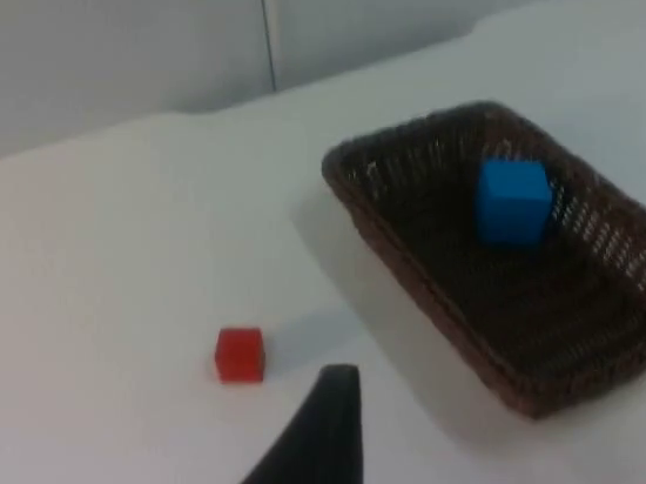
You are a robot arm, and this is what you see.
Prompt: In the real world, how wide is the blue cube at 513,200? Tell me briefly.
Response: Just about 64 mm.

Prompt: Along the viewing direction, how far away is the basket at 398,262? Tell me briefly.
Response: About 502 mm from the camera.

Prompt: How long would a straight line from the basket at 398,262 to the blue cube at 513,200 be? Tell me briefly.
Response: approx 115 mm

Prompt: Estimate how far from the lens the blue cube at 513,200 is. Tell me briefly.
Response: About 557 mm.

